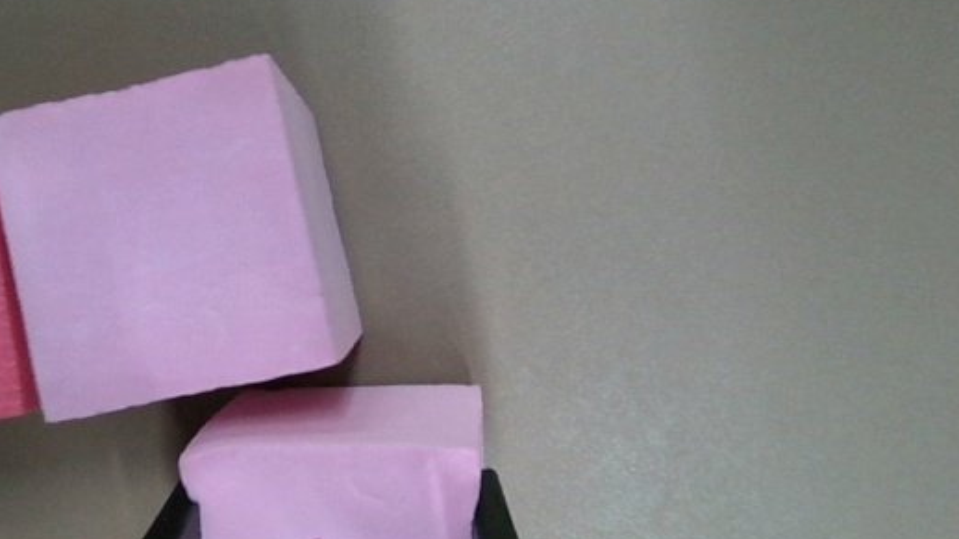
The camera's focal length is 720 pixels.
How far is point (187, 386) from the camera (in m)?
0.139
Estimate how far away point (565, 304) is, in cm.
19.5
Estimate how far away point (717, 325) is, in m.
0.194
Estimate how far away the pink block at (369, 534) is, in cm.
13.7
